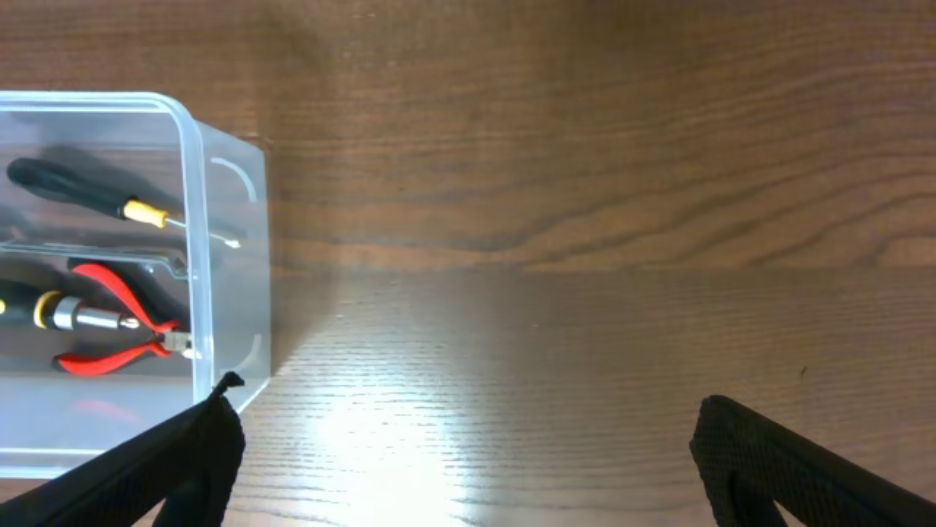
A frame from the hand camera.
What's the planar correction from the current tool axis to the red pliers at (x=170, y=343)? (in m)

left by 0.199 meters, down by 0.111 meters

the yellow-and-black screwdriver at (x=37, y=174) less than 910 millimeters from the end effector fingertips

yes

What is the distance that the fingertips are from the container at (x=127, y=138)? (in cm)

33.4 centimeters

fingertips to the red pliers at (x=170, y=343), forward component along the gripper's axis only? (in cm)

19.2 centimeters

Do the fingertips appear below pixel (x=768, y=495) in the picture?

no

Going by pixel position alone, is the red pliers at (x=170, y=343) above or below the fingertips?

above

